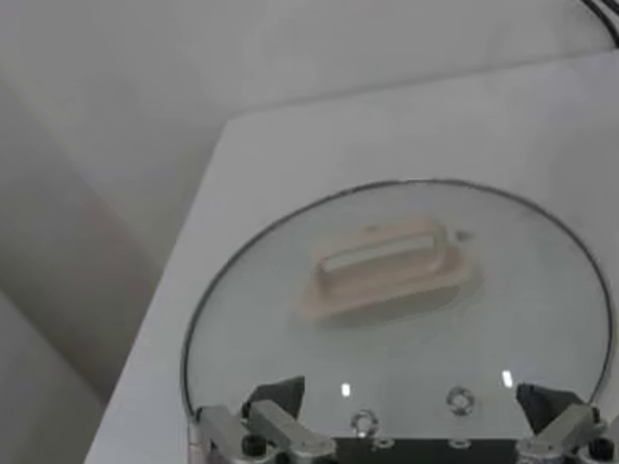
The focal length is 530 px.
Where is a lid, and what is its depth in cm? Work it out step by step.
Pixel: (369, 313)
Edges: (198, 309), (611, 309)
Size in pixels = 611 - 198 = 413 px
Actual size: about 28.4 cm
Distance from the camera = focal length * actual size / size in pixels = 530 * 28.4 / 413 = 36.4 cm
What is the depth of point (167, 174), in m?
0.663
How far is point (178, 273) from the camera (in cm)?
42.9
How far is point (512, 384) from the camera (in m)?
0.297
